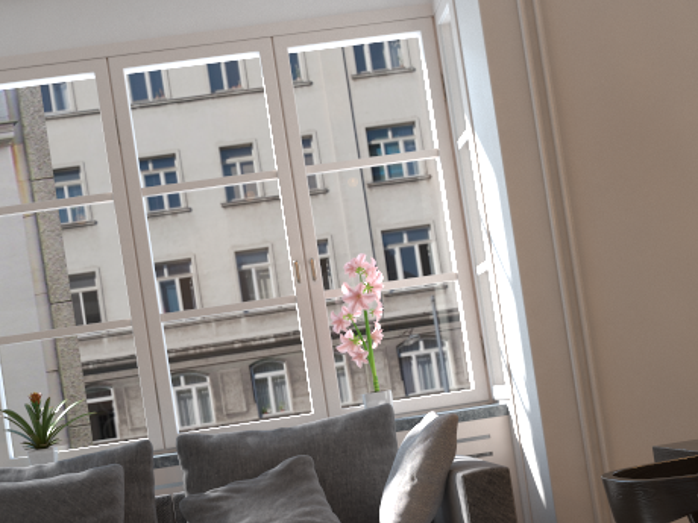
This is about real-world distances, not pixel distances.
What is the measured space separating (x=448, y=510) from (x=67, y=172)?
58900 millimetres

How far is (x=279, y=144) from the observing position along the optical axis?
570 cm

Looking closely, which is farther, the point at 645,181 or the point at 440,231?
the point at 440,231

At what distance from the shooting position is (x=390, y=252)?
59095mm

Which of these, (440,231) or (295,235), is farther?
(440,231)

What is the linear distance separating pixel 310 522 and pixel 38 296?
5739 centimetres

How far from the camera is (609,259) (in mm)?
4763

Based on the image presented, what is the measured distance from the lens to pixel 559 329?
4725mm

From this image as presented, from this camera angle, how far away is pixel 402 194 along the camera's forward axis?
194 feet

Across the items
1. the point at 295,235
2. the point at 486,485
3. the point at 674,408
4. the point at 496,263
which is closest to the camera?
the point at 486,485

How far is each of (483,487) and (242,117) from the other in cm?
5739

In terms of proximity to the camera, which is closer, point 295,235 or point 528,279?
point 528,279

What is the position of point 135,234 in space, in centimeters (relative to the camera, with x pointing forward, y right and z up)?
(562, -88, 11)

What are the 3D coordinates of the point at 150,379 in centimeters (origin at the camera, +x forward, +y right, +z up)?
(556, -82, -49)

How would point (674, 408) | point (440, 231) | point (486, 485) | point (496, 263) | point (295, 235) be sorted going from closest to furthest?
point (486, 485) < point (674, 408) < point (496, 263) < point (295, 235) < point (440, 231)

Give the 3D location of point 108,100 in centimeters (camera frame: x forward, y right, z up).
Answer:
(567, -100, 66)

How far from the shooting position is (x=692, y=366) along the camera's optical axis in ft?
15.6

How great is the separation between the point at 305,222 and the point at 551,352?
1.39m

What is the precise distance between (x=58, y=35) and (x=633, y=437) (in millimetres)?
2878

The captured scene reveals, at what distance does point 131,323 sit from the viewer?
5590 mm

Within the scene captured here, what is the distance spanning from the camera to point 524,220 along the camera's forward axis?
187 inches

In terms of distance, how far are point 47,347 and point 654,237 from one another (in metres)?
57.2

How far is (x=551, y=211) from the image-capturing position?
4.73m
